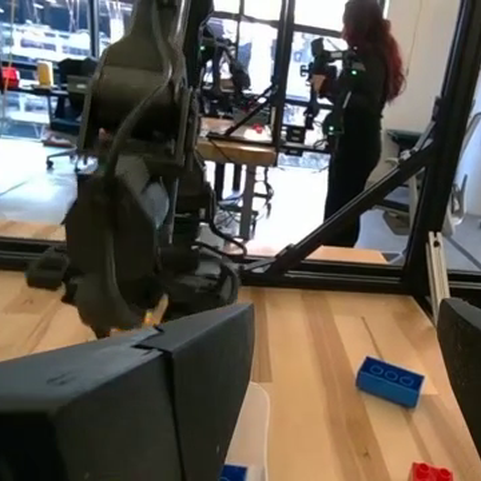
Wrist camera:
**Ignore everything else; how wide is the blue block located at [386, 381]?**
Around 0.035 m.

**How long is the blue block located at [386, 381] in actual size?**
Around 0.064 m.

**At what distance from the camera does the blue block located at [386, 381] appear?**
Around 0.444 m.

